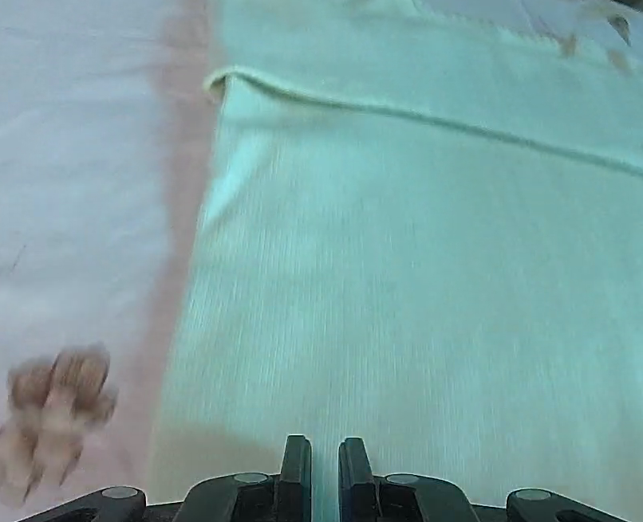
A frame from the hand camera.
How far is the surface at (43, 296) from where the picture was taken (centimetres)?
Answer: Depth: 20.2 centimetres.
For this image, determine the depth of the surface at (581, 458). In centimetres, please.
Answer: Looks like 18.8 centimetres.
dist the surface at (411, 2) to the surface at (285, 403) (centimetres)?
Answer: Just about 34.5 centimetres.
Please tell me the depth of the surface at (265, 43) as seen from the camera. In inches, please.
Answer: Maybe 13.1 inches.
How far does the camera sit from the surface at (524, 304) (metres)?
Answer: It's roughly 0.233 metres from the lens.
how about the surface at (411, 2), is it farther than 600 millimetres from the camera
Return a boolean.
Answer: false
